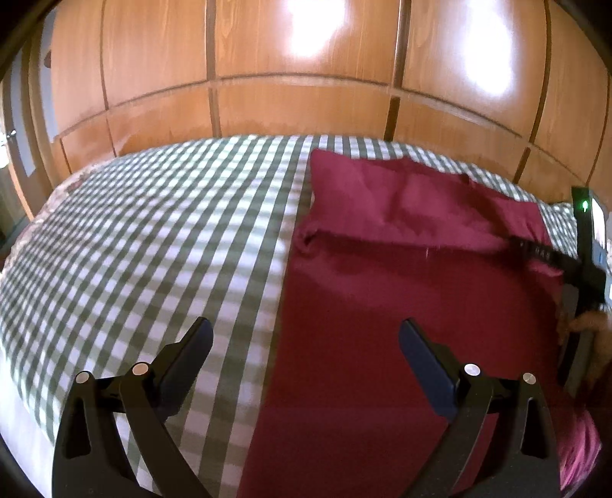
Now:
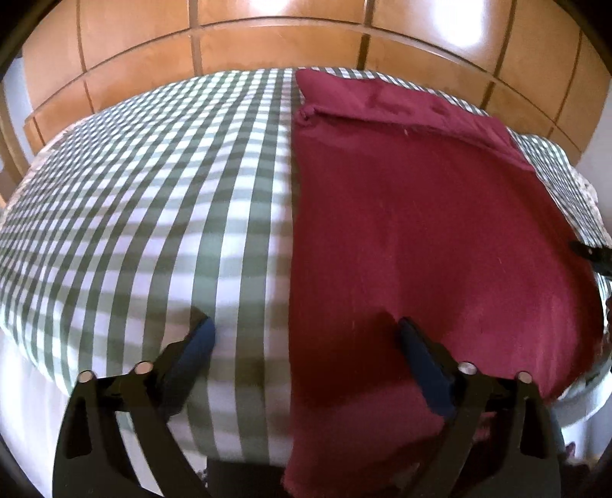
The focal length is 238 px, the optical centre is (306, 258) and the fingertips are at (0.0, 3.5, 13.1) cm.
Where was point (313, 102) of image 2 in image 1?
[318, 217]
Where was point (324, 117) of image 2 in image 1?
[328, 238]
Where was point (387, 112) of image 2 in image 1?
[407, 231]
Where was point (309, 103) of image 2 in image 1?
[314, 218]
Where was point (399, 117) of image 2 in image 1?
[421, 238]
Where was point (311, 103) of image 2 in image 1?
[316, 219]
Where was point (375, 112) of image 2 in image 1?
[392, 231]
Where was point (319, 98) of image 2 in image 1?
[329, 206]
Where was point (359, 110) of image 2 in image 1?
[373, 229]
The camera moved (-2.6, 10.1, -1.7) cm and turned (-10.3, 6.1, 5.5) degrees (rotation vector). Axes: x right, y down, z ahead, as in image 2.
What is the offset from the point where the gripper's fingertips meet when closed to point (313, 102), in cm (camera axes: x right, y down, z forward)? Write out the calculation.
Same point in image 1: (318, 217)
Lens distortion: too large to triangulate
Depth by eye ≈ 25.3 cm
Right of the camera ≈ 0.8 cm
Down from the camera ≈ -19.5 cm
Offset = (right, down, depth) - fingertips = (0.8, -19.5, 25.3) - (0.0, 3.5, 13.1) = (0.8, -23.0, 12.2) cm
Would closing now pinch that exact spot? no
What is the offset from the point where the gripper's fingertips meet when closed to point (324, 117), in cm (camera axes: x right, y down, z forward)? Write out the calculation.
Same point in image 1: (328, 238)
Lens distortion: too large to triangulate
Depth by eye ≈ 23.9 cm
Right of the camera ≈ 2.1 cm
Down from the camera ≈ -16.1 cm
Offset = (right, down, depth) - fingertips = (2.1, -16.1, 23.9) - (0.0, 3.5, 13.1) = (2.1, -19.6, 10.8) cm
Would closing now pinch that exact spot? no
